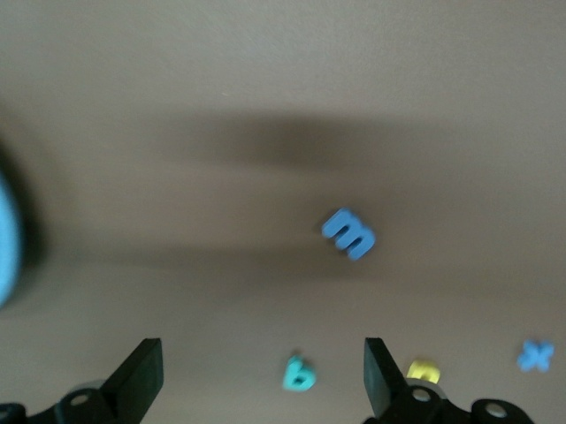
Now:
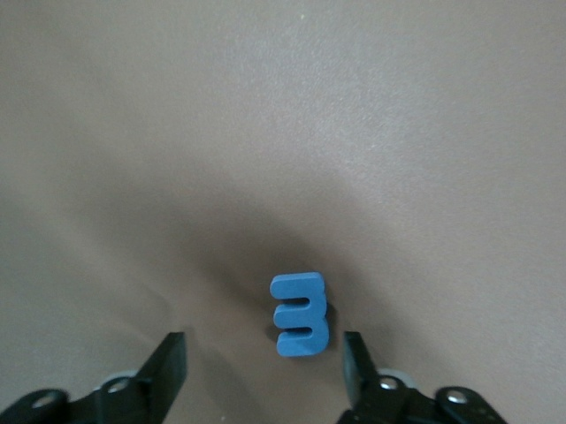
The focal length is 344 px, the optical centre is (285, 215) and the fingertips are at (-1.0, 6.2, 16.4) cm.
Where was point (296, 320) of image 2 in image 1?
[350, 237]
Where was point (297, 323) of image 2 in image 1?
[351, 239]
